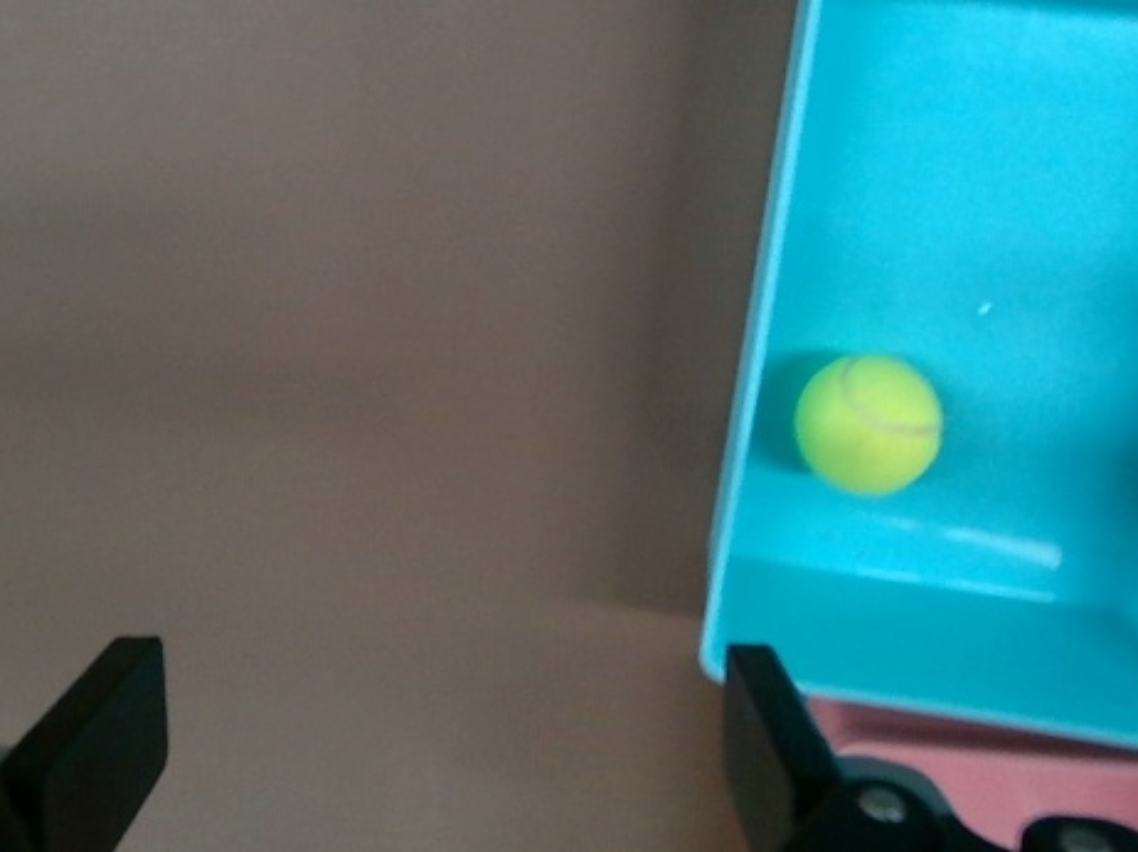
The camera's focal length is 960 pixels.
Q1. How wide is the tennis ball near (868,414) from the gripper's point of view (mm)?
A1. 65 millimeters

